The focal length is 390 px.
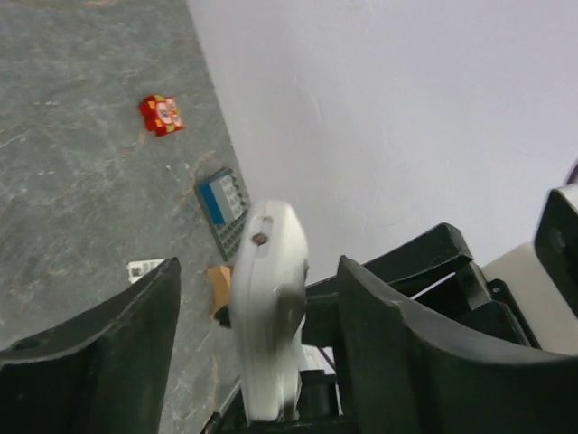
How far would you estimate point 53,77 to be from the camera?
0.383 meters

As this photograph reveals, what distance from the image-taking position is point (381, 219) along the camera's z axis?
772mm

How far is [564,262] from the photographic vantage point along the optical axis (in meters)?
0.154

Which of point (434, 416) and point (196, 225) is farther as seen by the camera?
point (196, 225)

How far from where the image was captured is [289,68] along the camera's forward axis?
0.754m

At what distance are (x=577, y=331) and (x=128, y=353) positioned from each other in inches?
6.50

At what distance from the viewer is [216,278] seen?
0.570 m

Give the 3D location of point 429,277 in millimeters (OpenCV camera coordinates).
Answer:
(65, 28, 184)

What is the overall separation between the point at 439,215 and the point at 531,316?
1.972 feet

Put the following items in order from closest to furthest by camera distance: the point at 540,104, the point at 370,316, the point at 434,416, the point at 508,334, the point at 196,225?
the point at 434,416, the point at 370,316, the point at 508,334, the point at 196,225, the point at 540,104

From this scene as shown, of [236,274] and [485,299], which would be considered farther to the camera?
[485,299]

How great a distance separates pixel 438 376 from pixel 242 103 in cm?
77.9

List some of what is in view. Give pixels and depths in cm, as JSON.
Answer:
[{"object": "remote", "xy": [269, 298], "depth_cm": 11.6}]

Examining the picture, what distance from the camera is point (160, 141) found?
534 mm

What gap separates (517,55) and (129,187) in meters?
0.639

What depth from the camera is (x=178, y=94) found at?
604mm

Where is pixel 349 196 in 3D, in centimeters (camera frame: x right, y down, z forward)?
(11.7, -4.0, 78.0)

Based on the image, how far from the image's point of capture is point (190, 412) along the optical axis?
0.463 metres
